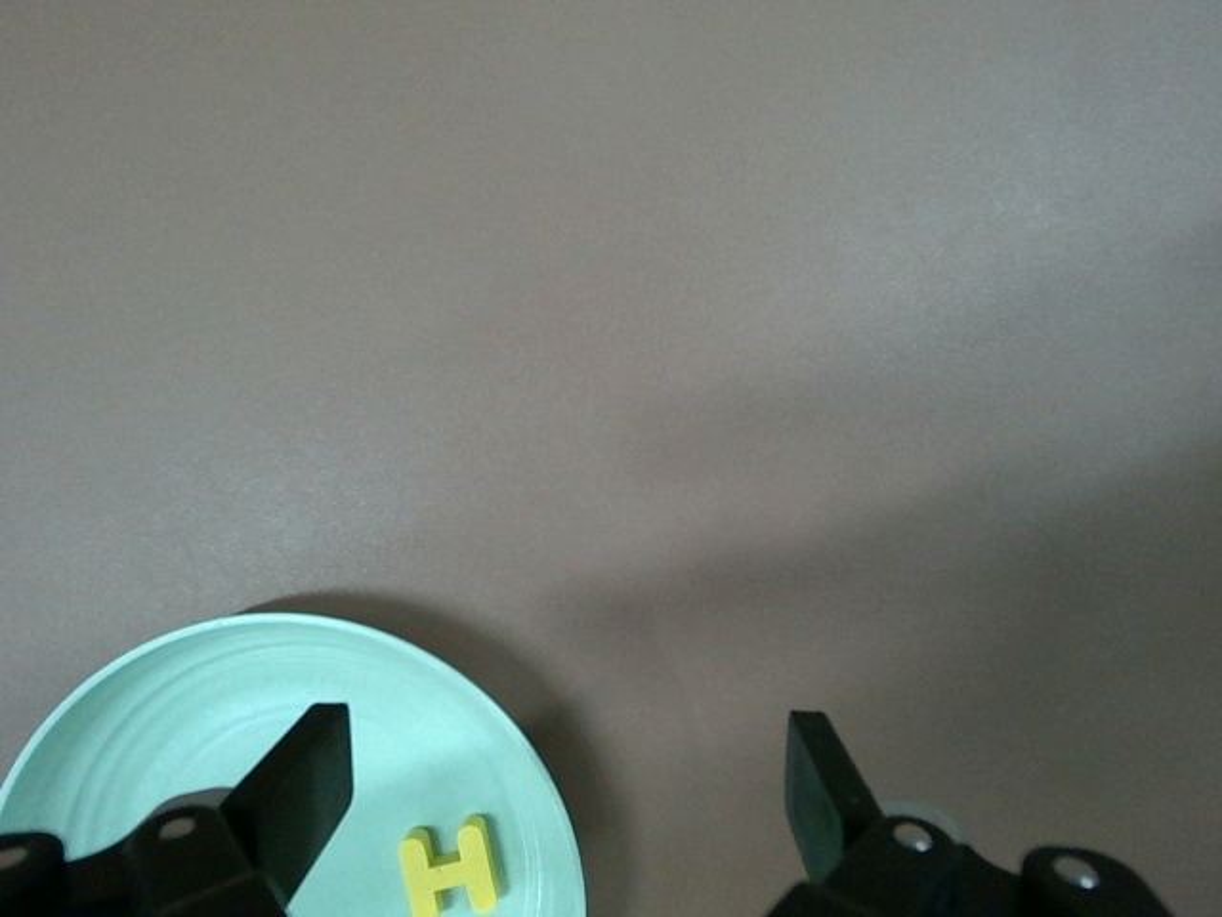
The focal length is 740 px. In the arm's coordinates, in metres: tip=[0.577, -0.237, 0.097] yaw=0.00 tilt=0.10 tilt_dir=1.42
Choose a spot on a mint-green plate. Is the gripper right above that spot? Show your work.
Mint-green plate: pixel (115, 736)
Going straight down, the gripper lands at: (585, 642)
Gap right in the picture ≈ -0.164 m
Gap up in the picture ≈ -0.029 m
Picture right, in the arm's axes = (cos(yaw), sin(yaw)) = (cos(0.00), sin(0.00)) = (1.000, 0.000)
Picture up, in the arm's axes = (-sin(yaw), cos(yaw)) = (0.000, 1.000)
Move = gap right × picture right + gap up × picture up = -0.164 × (1.000, 0.000) + (-0.029) × (0.000, 1.000) = (-0.164, -0.029) m
Target = tip + move = (0.577, -0.237) + (-0.164, -0.029) = (0.413, -0.266) m
Distance to move = √((-0.164)² + (-0.029)²) = 0.167 m
Lined up (within 0.02 m)? 0.167 ≥ 0.02, so no
